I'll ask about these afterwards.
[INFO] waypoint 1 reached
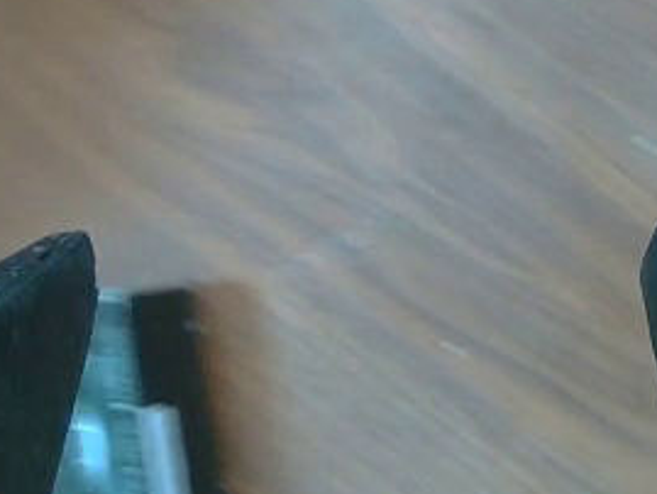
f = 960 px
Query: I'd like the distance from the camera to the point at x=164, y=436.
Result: around 0.339 m
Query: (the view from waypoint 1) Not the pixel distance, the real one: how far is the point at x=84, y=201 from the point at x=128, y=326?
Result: around 0.084 m
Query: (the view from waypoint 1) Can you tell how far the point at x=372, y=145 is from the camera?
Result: around 0.356 m
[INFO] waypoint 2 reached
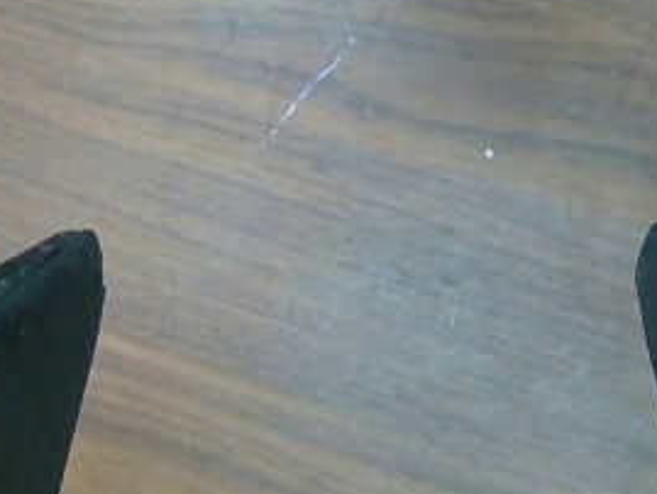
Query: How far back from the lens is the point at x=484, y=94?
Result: around 0.258 m
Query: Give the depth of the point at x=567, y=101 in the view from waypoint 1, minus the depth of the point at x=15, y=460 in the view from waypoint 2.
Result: 0.211 m
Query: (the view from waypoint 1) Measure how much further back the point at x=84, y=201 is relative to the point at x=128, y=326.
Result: around 0.064 m
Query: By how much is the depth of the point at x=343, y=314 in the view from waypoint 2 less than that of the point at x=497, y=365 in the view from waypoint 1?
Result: 0.055 m
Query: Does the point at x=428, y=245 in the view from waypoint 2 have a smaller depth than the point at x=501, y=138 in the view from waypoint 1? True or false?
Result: true
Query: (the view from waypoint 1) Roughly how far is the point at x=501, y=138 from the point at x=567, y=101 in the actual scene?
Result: around 0.027 m
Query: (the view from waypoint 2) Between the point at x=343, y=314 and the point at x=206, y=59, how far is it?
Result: around 0.089 m
